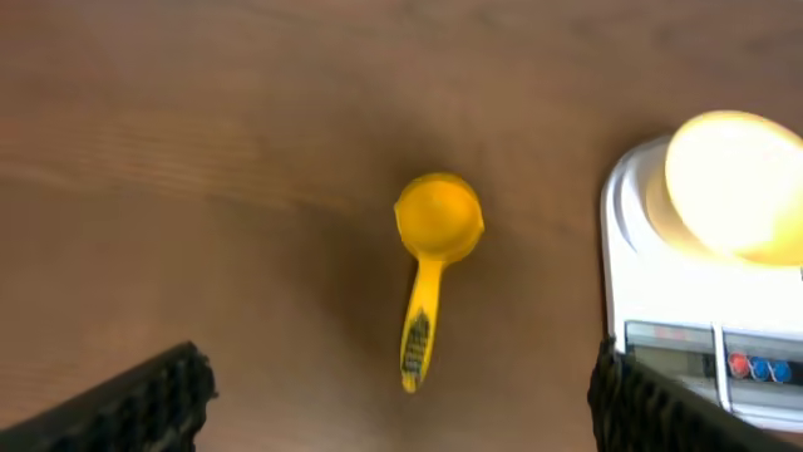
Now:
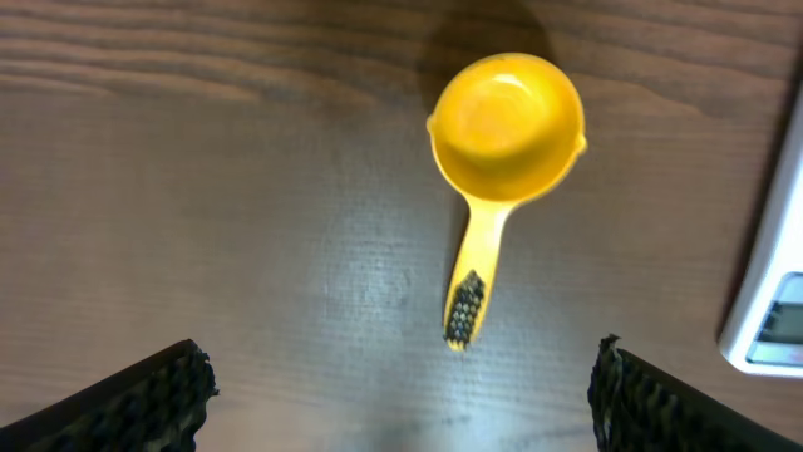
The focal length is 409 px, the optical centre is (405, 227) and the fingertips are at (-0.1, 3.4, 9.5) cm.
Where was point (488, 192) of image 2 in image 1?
[430, 248]
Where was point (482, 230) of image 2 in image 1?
[427, 277]
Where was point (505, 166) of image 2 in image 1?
[440, 234]
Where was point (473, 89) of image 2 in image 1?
[421, 188]
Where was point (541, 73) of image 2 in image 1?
[458, 184]
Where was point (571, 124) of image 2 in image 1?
[475, 214]
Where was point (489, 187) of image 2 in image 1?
[431, 247]
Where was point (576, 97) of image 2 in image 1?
[475, 195]
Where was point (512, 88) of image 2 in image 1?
[443, 190]
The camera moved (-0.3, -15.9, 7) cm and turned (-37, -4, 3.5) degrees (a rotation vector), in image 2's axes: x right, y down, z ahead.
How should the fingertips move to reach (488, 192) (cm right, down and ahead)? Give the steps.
Match in image 1: (430, 248)
Lens distortion: small
Without the rotation = (430, 248) rotated by (37, 4, -3.5) degrees = (460, -54)
Disparity in y = -54 - 192 = -246 px
Pixels from centre = -54 - 227 = -281 px
Depth = (focal length * move down - pixels from centre * move ahead) / disparity = (409 * (-15.9) - (-281) * 7) / (-246) = (-6503.1 - (-1967)) / (-246) = -4536.1 / (-246) = 18.4 cm
Right of the camera = (x - centre x) * depth / focal length = (488 - 405) * 18.4 / 409 = 3.7 cm
Down from the camera = (y - centre y) * depth / focal length = (192 - 227) * 18.4 / 409 = -1.6 cm
From the fingertips = (right, down, depth) - fingertips = (3.7, -1.6, 18.4) - (-0.1, 3.4, 9.5) = (3.8, -5.0, 8.9) cm
If I closed now, would that point be between the fingertips? no
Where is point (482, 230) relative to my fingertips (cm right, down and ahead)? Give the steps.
Match in image 1: (427, 277)
Lens distortion: small
Without the rotation = (427, 277) rotated by (37, 4, -3.5) degrees = (457, -13)
Disparity in y = -13 - 230 = -243 px
Pixels from centre = -13 - 227 = -240 px
Depth = (focal length * move down - pixels from centre * move ahead) / disparity = (409 * (-15.9) - (-240) * 7) / (-243) = (-6503.1 - (-1680)) / (-243) = -4823.1 / (-243) = 19.8 cm
Right of the camera = (x - centre x) * depth / focal length = (482 - 405) * 19.8 / 409 = 3.7 cm
Down from the camera = (y - centre y) * depth / focal length = (230 - 227) * 19.8 / 409 = 0.1 cm
From the fingertips = (right, down, depth) - fingertips = (3.7, 0.1, 19.8) - (-0.1, 3.4, 9.5) = (3.8, -3.3, 10.3) cm
If I closed now, would that point be between the fingertips? no
